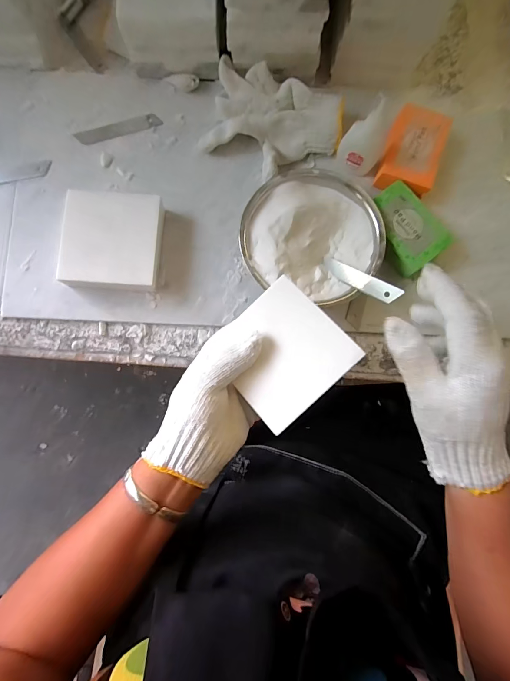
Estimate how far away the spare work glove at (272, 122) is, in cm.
37.6
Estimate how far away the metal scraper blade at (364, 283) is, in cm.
33.7
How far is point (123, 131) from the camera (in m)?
0.39
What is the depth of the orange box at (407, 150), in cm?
37.8
